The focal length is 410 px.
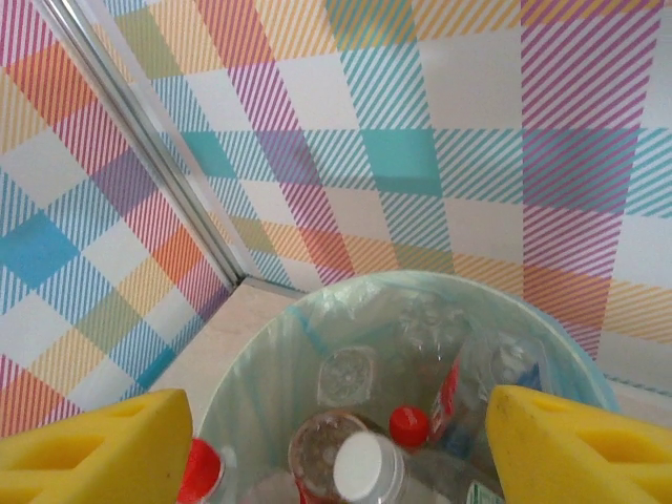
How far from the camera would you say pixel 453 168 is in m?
0.443

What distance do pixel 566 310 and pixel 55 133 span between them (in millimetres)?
749

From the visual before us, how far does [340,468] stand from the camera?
246 millimetres

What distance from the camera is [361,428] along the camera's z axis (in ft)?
0.969

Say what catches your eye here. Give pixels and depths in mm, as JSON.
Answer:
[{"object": "red cap", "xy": [408, 425], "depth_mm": 319}, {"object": "white-capped bottle", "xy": [362, 467], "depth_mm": 237}]

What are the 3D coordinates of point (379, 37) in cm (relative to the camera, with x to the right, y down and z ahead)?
(4.6, -20.3, 38.5)

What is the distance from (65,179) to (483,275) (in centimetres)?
63.2

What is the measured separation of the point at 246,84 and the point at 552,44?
348 mm

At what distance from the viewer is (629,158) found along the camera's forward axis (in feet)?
1.125

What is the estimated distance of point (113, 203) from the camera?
0.699 m

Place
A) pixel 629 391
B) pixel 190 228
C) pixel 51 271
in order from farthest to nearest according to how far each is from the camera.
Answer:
1. pixel 190 228
2. pixel 51 271
3. pixel 629 391

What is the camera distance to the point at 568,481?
6.3cm

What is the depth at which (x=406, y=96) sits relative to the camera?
413mm

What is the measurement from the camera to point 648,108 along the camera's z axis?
0.312m

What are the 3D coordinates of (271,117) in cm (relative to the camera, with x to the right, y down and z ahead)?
(-7.8, -17.7, 53.5)

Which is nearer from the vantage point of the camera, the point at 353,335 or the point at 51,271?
the point at 353,335

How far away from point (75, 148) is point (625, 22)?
2.287 ft

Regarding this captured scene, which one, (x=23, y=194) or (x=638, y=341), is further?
(x=23, y=194)
